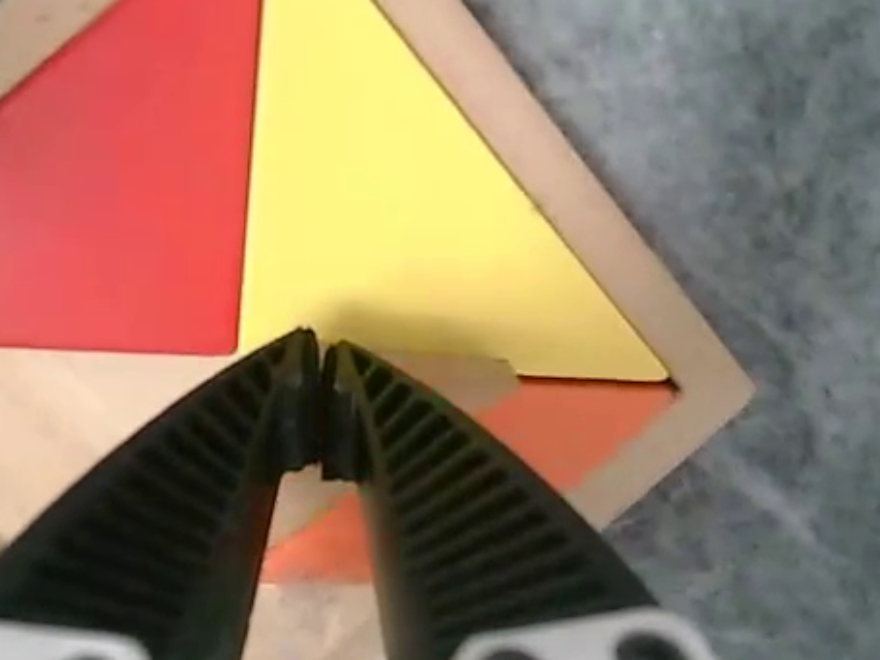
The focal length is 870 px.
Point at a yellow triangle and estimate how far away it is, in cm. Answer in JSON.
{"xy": [393, 237], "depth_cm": 13.3}
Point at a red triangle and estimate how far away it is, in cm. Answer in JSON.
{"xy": [80, 221], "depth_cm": 12.7}
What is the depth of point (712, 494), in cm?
15.3
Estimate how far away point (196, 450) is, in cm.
10.1
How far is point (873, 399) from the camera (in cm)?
15.4
